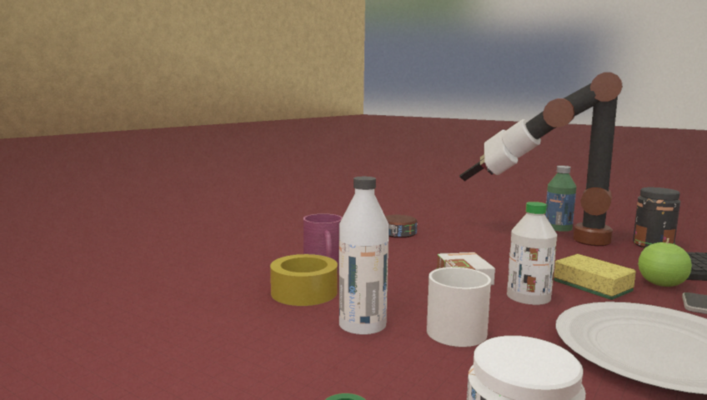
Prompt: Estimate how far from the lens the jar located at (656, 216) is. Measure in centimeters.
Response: Around 110.7 centimeters.

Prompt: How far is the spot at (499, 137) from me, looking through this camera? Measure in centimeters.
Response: Around 121.4 centimeters.

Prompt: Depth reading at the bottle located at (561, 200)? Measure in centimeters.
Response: Around 125.0 centimeters.

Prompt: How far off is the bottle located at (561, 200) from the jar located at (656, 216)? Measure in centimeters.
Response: Around 20.3 centimeters.

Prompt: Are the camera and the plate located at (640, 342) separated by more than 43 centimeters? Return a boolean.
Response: True

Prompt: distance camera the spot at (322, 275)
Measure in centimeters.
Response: Around 82.3 centimeters.

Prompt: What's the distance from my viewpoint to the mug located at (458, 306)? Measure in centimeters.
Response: Around 68.8 centimeters.

